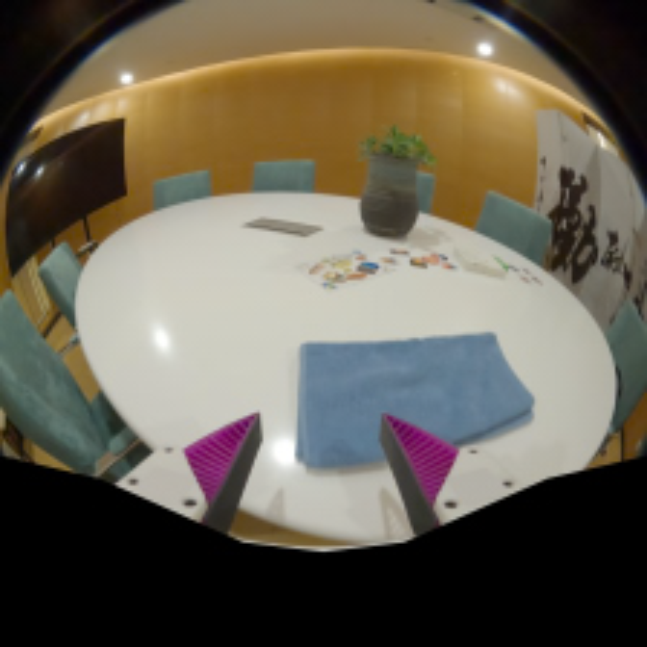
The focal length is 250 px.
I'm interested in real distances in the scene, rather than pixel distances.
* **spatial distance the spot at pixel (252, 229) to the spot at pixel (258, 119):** 106.6 inches
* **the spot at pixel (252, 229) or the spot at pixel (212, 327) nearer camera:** the spot at pixel (212, 327)
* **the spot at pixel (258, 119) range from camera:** 91.1 inches
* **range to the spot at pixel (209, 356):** 14.2 inches
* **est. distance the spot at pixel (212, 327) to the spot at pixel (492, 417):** 18.1 inches
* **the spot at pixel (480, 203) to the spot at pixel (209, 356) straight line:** 113.8 inches
